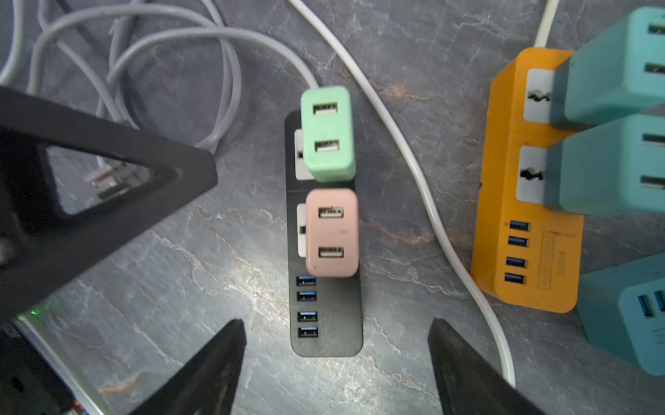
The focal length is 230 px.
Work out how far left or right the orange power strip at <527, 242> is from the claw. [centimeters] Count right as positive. 12.4
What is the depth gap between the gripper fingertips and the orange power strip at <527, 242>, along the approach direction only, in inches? 2.3
